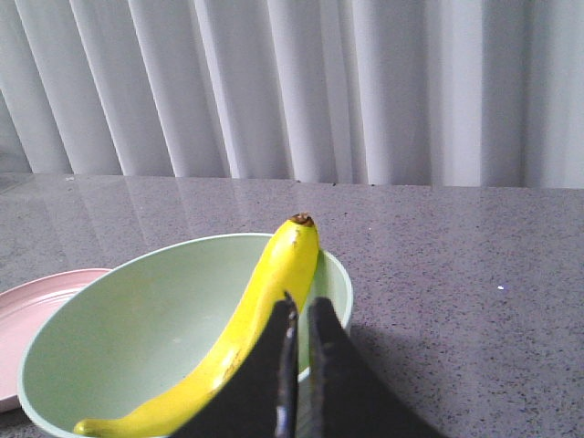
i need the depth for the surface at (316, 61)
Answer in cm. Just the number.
67
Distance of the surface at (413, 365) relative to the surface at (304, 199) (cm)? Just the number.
37
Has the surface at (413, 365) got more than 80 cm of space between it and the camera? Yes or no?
No.
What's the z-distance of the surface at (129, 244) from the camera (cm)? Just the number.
62
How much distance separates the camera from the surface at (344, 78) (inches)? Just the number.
26
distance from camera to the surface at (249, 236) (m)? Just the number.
0.35
